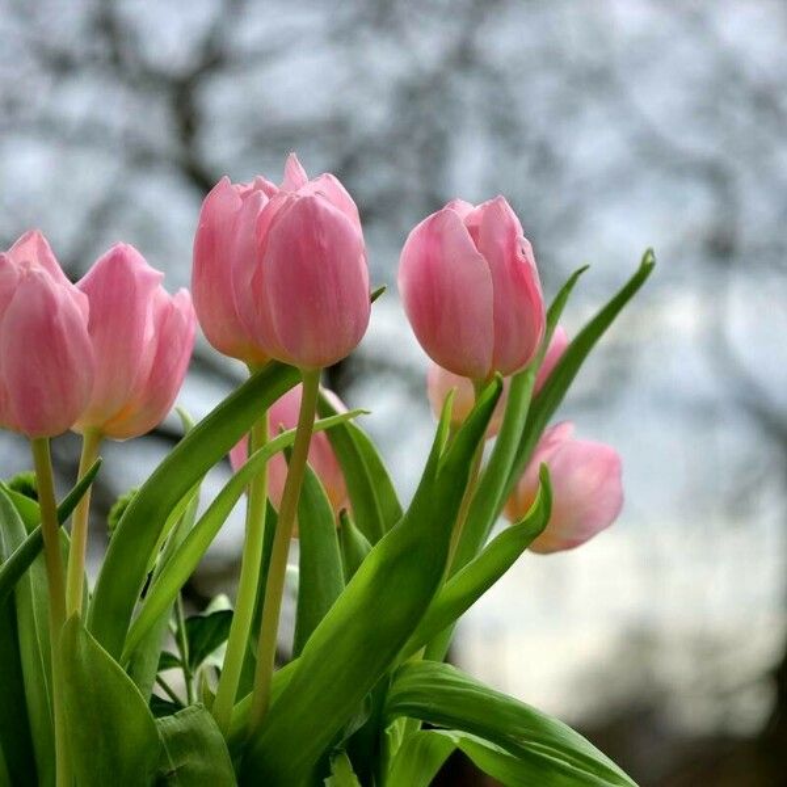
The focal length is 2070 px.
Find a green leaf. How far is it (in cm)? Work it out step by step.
Location: (367, 615)
Opposite edges: (273, 781), (501, 383)
Apparent span = sqrt((501 - 273)^2 + (781 - 383)^2) = 459 px
Real span: about 13.3 cm
Distance = focal length * real span / apparent span = 2070 * 13.3 / 459 = 60.0 cm
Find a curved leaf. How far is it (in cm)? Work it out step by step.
Location: (168, 496)
Opposite edges: (89, 627), (270, 362)
Apparent span = sqrt((270 - 89)^2 + (627 - 362)^2) = 321 px
Real span: about 9.5 cm
Distance = focal length * real span / apparent span = 2070 * 9.5 / 321 = 61.3 cm
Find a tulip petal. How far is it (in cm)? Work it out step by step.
Location: (118, 328)
Opposite edges: (108, 420), (126, 244)
Apparent span = sqrt((126 - 108)^2 + (420 - 244)^2) = 177 px
Real span: about 5.3 cm
Distance = focal length * real span / apparent span = 2070 * 5.3 / 177 = 62.0 cm
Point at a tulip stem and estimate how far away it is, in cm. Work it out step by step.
Location: (283, 550)
Opposite edges: (252, 731), (312, 369)
Apparent span = sqrt((312 - 252)^2 + (731 - 369)^2) = 367 px
Real span: about 10.6 cm
Distance = focal length * real span / apparent span = 2070 * 10.6 / 367 = 59.8 cm
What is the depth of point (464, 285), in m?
0.62
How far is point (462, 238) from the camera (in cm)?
61.8
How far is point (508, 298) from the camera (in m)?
0.62
